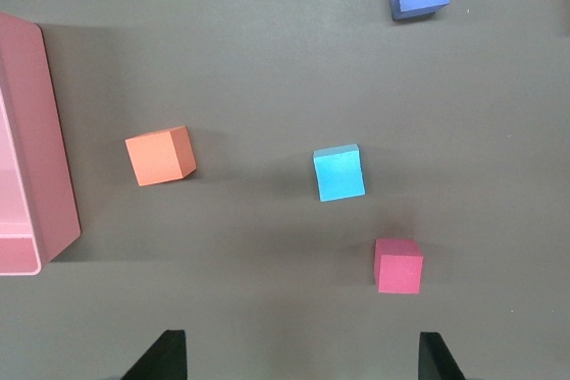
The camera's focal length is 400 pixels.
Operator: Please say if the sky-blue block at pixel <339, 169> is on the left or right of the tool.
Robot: From what I can see, right.
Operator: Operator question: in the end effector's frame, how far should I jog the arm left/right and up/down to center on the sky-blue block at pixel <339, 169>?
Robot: It's 0.022 meters to the right and 0.060 meters up.
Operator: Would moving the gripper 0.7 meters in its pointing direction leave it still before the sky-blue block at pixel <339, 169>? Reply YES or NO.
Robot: NO
